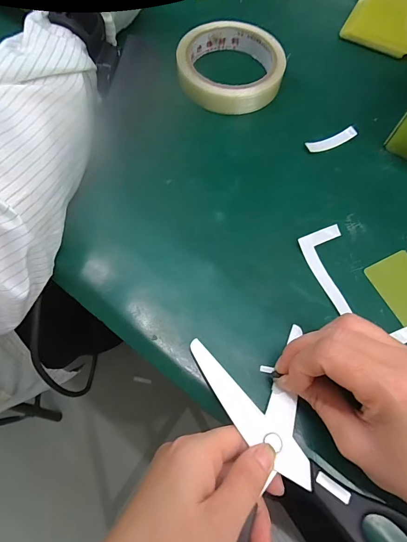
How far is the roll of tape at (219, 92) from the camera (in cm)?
31.4
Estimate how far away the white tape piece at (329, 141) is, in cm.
29.5
